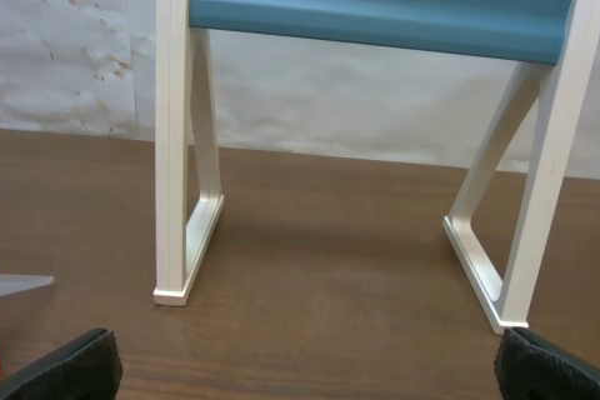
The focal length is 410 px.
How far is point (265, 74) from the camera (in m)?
0.58
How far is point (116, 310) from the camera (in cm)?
32.5
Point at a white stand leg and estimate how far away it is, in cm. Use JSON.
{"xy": [183, 84], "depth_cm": 28.5}
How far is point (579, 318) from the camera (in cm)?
36.8
